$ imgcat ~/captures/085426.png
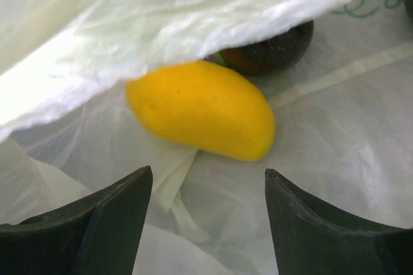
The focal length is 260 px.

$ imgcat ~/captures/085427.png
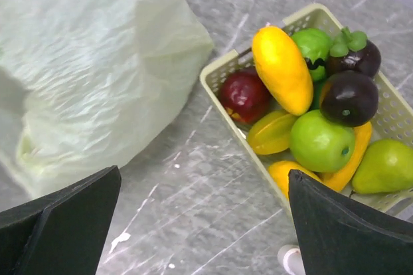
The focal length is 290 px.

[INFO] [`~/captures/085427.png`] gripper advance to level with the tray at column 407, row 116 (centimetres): 18
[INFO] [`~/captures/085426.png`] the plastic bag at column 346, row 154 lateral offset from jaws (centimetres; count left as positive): -10
